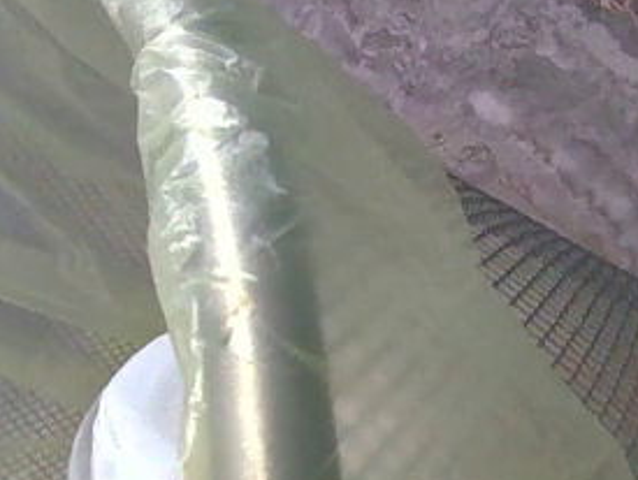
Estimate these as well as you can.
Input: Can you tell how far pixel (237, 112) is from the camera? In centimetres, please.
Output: Roughly 8.8 centimetres.
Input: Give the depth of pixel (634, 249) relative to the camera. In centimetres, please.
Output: The depth is 36.5 centimetres.
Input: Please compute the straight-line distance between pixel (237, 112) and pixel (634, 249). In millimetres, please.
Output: Best guess: 309 millimetres.
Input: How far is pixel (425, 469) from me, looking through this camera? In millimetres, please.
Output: Roughly 83 millimetres from the viewpoint.
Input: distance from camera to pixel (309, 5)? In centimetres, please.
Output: Pixel (309, 5) sits about 59.1 centimetres away.
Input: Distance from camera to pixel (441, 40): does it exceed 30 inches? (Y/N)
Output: N
